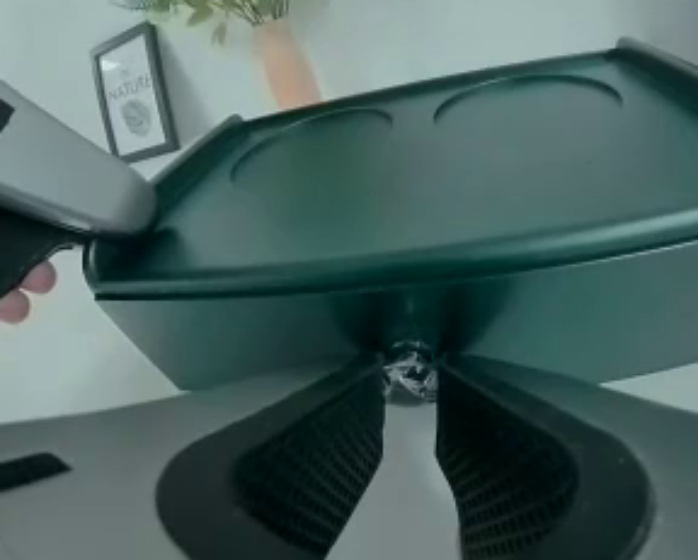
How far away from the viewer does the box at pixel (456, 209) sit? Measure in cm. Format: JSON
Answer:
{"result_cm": 11.0}
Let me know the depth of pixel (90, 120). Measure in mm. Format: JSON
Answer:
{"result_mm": 596}
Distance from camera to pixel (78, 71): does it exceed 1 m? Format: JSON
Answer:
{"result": false}
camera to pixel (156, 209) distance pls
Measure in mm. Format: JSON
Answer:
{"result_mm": 149}
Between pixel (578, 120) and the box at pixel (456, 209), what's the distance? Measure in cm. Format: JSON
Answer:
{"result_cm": 6.6}
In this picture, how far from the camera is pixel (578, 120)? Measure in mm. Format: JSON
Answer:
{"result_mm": 114}
